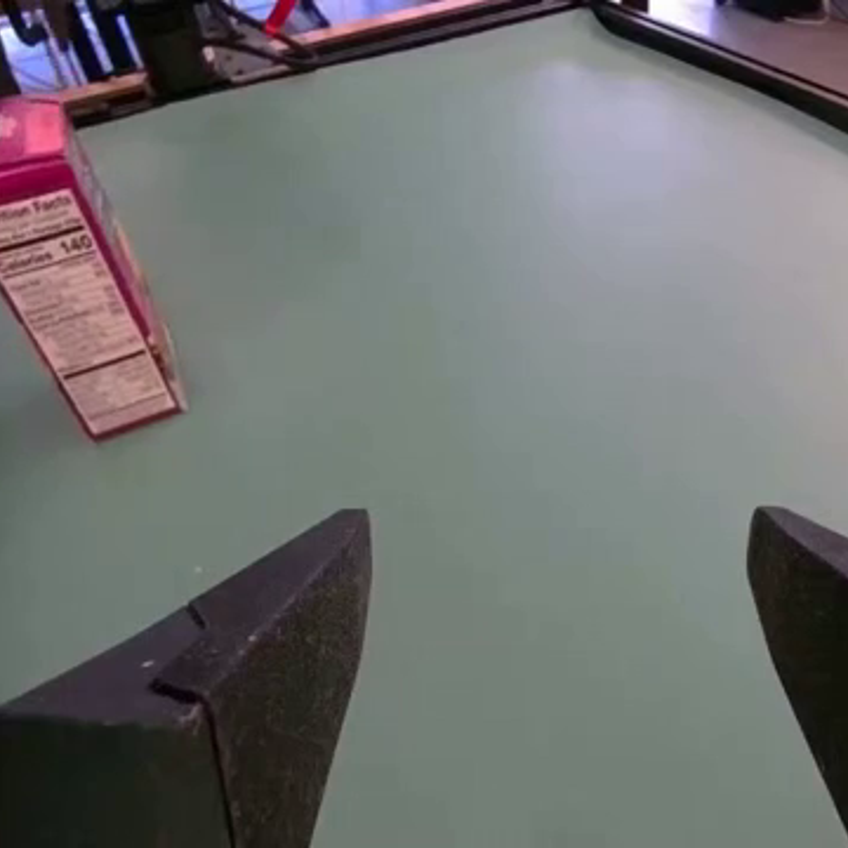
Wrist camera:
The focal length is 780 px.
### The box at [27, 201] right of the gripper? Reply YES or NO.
NO

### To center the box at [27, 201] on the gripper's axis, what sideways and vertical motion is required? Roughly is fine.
left by 0.18 m; up by 0.03 m

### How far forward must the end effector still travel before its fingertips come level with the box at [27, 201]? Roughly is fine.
0.19 m

